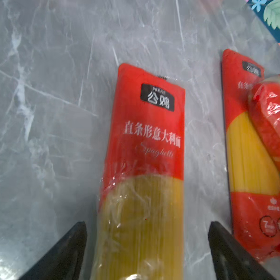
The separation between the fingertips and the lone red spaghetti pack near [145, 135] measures 74 millimeters.
